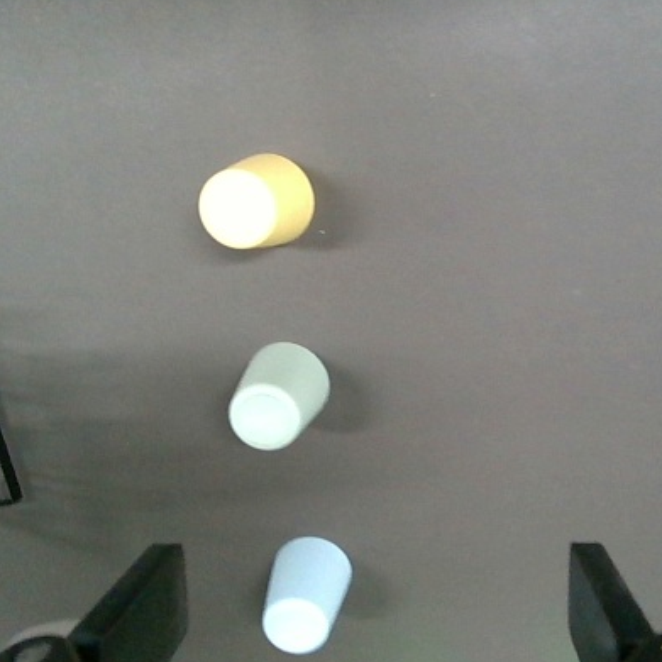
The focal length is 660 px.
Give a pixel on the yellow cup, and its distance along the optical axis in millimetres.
(254, 204), 466 mm
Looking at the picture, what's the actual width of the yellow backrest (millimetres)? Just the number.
no yellow backrest in view
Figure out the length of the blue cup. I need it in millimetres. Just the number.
108
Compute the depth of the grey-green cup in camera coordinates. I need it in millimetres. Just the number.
511
